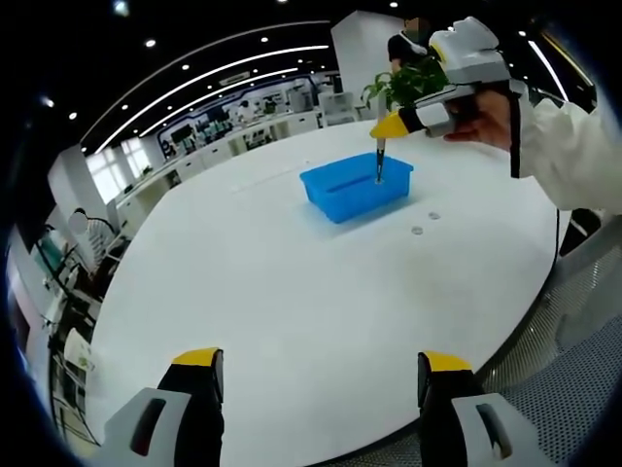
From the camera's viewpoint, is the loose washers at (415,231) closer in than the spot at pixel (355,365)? Nope
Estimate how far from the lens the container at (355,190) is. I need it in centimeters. About 28.4 cm
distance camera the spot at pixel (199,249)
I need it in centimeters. About 34.0 cm
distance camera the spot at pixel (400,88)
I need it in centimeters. About 48.1 cm
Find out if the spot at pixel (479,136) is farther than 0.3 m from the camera Nope
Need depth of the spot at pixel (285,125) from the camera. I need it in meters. About 2.352 m
